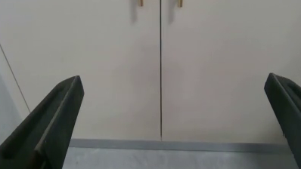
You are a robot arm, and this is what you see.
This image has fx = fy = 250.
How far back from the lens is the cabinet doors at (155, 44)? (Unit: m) 0.591 metres
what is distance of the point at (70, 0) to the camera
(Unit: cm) 54.0 centimetres
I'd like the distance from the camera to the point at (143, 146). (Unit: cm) 87.4 centimetres
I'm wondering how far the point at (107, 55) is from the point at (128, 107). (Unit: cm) 17.5 centimetres
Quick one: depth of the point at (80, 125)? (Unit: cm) 76.7 centimetres
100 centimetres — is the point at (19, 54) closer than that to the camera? yep
